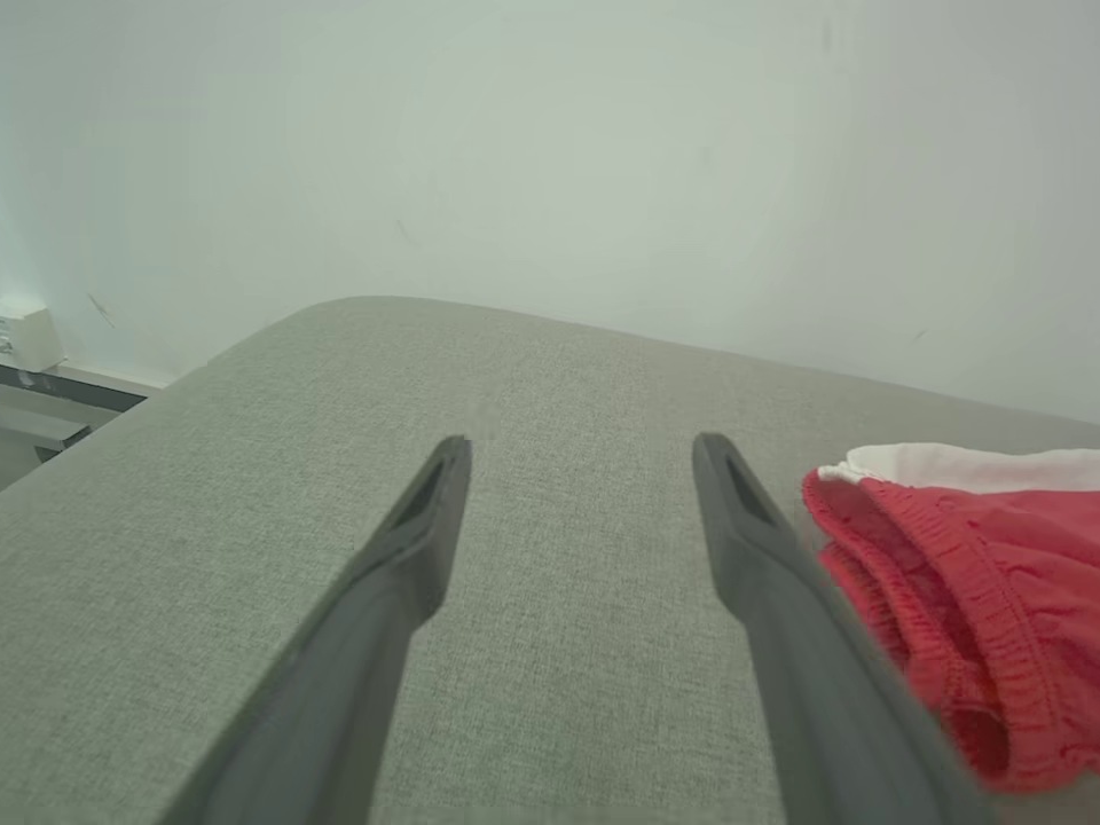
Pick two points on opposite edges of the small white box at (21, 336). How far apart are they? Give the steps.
Actual size ≈ 11.3 cm
Edges: (6, 297), (34, 371)
Size in the image = √((34 - 6)² + (371 - 297)²) = 79 px
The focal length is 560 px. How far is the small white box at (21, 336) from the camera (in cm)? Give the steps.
Distance = focal length × actual size / size in the image = 560 × 11.3 / 79 = 80.1 cm
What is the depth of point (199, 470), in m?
0.278
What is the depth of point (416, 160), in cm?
59.3
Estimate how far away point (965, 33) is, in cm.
46.3
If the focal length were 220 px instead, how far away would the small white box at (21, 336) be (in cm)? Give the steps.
Distance = focal length × actual size / size in the image = 220 × 11.3 / 79 = 31.5 cm
